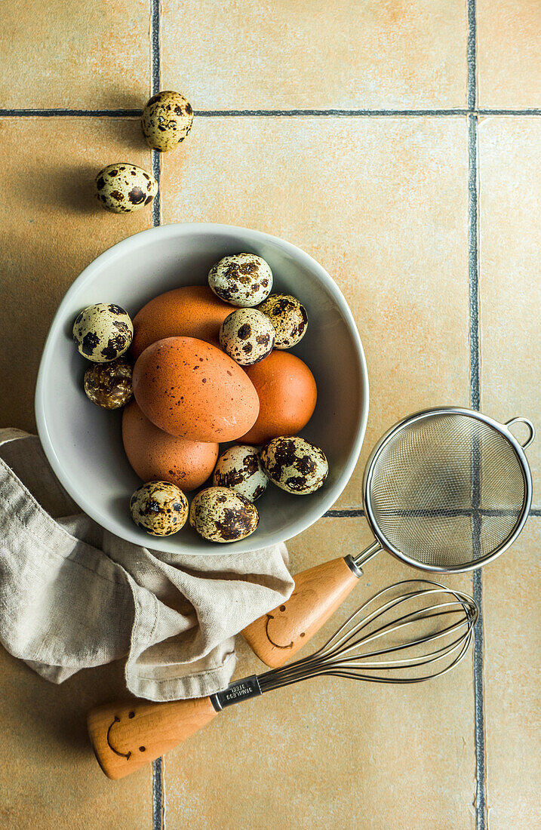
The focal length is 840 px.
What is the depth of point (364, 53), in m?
0.473
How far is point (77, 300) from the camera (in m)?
0.377
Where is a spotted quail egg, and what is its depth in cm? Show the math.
Position in the image: (222, 514)
Opposite edges: (190, 507), (257, 523)
Apparent span = √((257 - 190)² + (523 - 507)²) = 69 px
Actual span ≈ 3.1 cm
Distance = focal length × actual span / apparent span = 840 × 3.1 / 69 = 37.7 cm
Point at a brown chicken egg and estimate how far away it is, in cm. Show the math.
Position in the image: (194, 390)
Opposite edges: (136, 362), (254, 422)
Apparent span = √((254 - 136)² + (422 - 362)²) = 132 px
Actual span ≈ 5.6 cm
Distance = focal length × actual span / apparent span = 840 × 5.6 / 132 = 35.6 cm
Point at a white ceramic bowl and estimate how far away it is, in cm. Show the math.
Position in the image: (100, 430)
Opposite edges: (35, 410), (362, 350)
Apparent span = √((362 - 35)² + (410 - 350)²) = 332 px
Actual span ≈ 15.3 cm
Distance = focal length × actual span / apparent span = 840 × 15.3 / 332 = 38.7 cm
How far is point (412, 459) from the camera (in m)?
0.463
